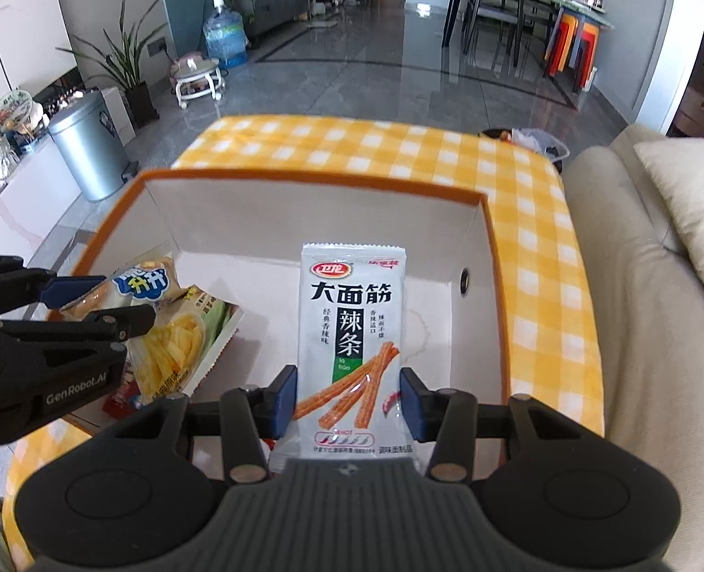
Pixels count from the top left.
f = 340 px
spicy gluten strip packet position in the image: (x=350, y=333)
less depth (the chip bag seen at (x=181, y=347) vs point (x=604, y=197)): chip bag seen at (x=181, y=347)
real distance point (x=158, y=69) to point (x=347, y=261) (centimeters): 230.0
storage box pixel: (x=318, y=192)
